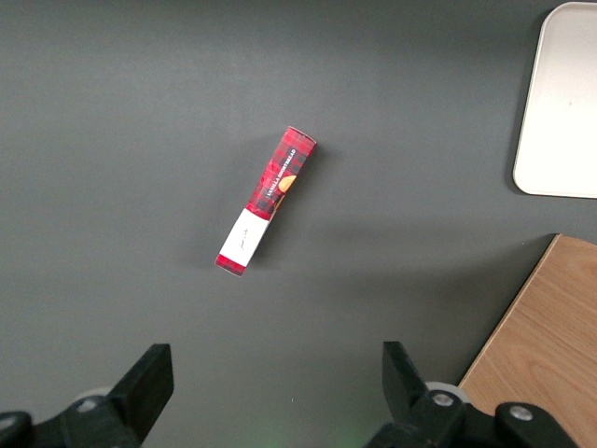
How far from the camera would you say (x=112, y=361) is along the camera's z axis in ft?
2.047

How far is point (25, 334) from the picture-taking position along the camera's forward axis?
60.2 cm

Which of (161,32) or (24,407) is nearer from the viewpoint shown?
(161,32)

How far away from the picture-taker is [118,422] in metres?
0.089

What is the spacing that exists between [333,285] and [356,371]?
17.1 cm

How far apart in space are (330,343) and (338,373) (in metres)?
0.064

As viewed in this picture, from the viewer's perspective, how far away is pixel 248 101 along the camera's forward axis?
1.680 ft

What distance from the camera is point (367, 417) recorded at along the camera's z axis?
66.4cm

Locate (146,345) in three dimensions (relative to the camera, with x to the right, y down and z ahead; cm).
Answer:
(-28.2, 21.4, 65.9)

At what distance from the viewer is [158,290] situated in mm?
586

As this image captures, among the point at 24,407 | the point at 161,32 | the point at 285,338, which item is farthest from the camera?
the point at 24,407

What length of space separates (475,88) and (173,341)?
632mm

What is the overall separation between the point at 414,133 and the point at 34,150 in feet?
1.824

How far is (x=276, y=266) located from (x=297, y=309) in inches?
3.23

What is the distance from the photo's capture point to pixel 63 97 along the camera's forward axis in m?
0.510

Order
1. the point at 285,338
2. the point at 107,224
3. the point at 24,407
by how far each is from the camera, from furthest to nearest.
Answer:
1. the point at 24,407
2. the point at 285,338
3. the point at 107,224

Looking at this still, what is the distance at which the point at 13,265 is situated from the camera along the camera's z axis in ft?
1.868

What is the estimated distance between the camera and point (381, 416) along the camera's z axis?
2.305 ft

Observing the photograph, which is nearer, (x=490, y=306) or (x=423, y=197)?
(x=423, y=197)

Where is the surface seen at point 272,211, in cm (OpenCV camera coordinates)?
(-3.9, -2.4, 49.9)

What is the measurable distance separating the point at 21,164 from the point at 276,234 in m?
0.391

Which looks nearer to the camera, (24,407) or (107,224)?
(107,224)

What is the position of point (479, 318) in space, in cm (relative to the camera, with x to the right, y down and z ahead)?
(30.0, 15.1, 60.4)
